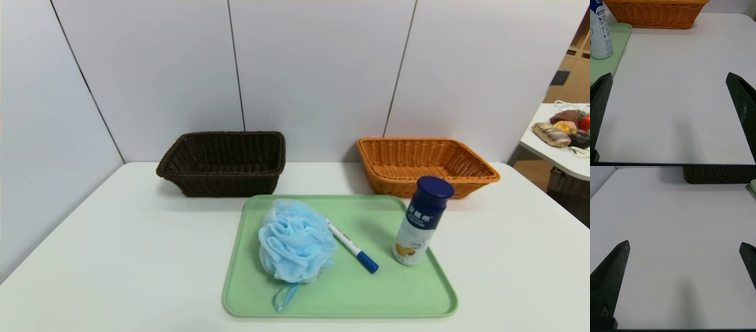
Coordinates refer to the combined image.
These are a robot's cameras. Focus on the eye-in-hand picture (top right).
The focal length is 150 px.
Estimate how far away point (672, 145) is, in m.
0.186
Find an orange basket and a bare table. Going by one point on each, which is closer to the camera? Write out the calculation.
Orange basket: pixel (656, 14), depth ≈ 40.8 cm
Bare table: pixel (679, 68), depth ≈ 30.2 cm
Comparison: 30.2 < 40.8
Closer to the camera: bare table
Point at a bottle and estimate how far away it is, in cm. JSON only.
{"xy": [596, 30], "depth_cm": 27.6}
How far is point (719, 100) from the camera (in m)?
0.240
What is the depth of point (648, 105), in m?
0.232
